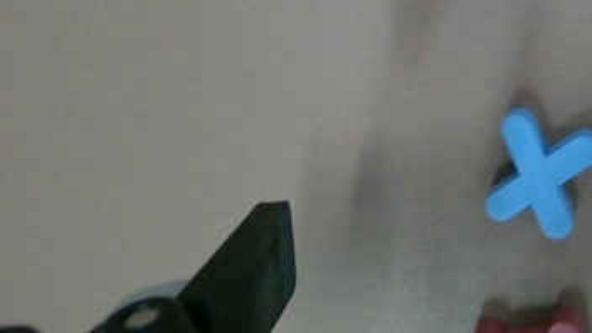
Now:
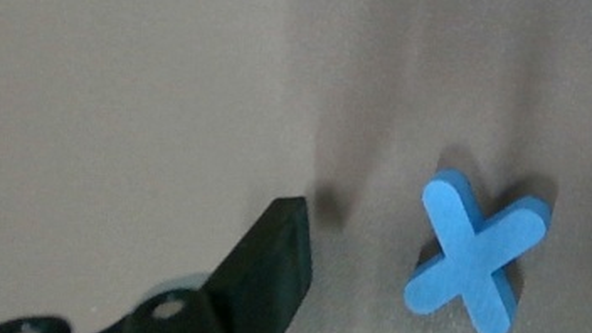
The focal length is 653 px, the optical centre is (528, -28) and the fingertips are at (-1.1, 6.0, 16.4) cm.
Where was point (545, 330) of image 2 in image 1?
out of view
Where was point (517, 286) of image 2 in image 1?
[575, 197]
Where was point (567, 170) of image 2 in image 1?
out of view
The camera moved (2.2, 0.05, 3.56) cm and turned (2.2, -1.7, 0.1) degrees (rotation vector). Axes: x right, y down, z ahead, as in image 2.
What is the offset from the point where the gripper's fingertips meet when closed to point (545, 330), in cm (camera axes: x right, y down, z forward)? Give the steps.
Same point in image 1: out of view, so can't triangulate
Depth ≈ 14.9 cm
Right of the camera = (x − centre x) × depth / focal length = (545 − 528) × 14.9 / 653 = 0.4 cm
Down from the camera = (y − centre y) × depth / focal length = (330 − (-28)) × 14.9 / 653 = 8.2 cm
From the fingertips = (right, down, depth) − fingertips = (0.4, 8.2, 14.9) − (-1.1, 6.0, 16.4) = (1.5, 2.2, -1.5) cm
Between the fingers? no
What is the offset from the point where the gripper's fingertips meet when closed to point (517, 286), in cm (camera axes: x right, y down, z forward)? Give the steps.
Same point in image 1: (575, 197)
Lens distortion: small
With the camera's turn undone = (575, 197) rotated by (-2.2, 1.7, -0.1) degrees = (596, 226)
Parallax in x = 596 − 517 = 79 px
Pixels from centre = 596 − 528 = 68 px
Depth = (focal length × move right − pixels from centre × move ahead) / parallax = (653 × 2.2 − 68 × 3.56) / 79 = (1436.6 − 242.08) / 79 = 1194.52 / 79 = 15.1 cm
Right of the camera = (x − centre x) × depth / focal length = (517 − 528) × 15.1 / 653 = -0.3 cm
Down from the camera = (y − centre y) × depth / focal length = (286 − (-28)) × 15.1 / 653 = 7.3 cm
From the fingertips = (right, down, depth) − fingertips = (-0.3, 7.3, 15.1) − (-1.1, 6.0, 16.4) = (0.8, 1.3, -1.3) cm
Between the fingers? maybe
